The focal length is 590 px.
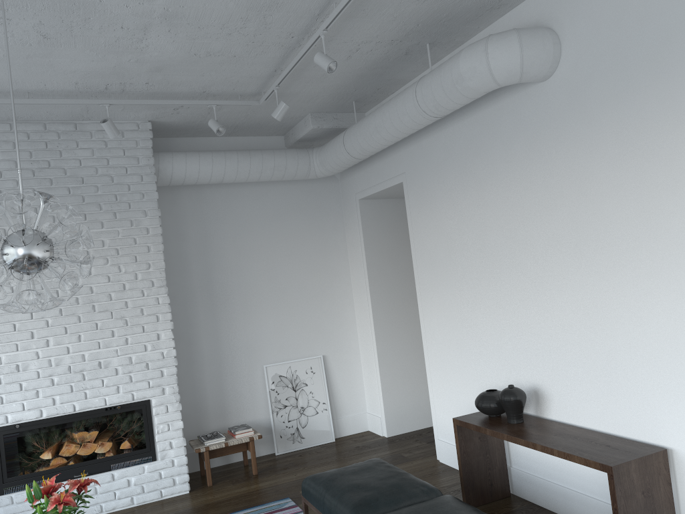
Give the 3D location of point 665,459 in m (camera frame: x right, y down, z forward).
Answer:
(1.62, 1.01, 2.97)

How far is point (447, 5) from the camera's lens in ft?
11.7

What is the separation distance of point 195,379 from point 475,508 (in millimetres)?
3473

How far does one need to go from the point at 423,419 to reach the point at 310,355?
1360mm

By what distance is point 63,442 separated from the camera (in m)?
4.72

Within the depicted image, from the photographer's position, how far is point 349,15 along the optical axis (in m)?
3.57

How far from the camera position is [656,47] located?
287 cm

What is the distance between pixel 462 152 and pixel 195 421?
3528 mm

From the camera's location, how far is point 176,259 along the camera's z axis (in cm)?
574

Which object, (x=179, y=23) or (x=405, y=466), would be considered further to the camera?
(x=405, y=466)

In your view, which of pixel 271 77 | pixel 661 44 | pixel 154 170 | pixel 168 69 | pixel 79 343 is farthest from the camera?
pixel 154 170

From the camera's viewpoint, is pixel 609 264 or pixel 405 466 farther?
pixel 405 466

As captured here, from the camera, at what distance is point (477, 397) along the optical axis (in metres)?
4.02

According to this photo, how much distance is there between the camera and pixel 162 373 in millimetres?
5053

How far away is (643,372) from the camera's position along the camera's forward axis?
3119 mm

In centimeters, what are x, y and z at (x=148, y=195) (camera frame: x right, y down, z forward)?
(-167, -53, 511)

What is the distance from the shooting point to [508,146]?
392 cm

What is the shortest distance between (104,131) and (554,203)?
12.0 feet

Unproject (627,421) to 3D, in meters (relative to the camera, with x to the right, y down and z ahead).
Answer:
(1.56, 0.90, 3.25)

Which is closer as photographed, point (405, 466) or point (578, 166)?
point (578, 166)

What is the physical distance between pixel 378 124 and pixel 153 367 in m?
2.74

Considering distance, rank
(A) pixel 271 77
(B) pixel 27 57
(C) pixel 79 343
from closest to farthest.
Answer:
(B) pixel 27 57 < (A) pixel 271 77 < (C) pixel 79 343

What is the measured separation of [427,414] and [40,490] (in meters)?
4.32
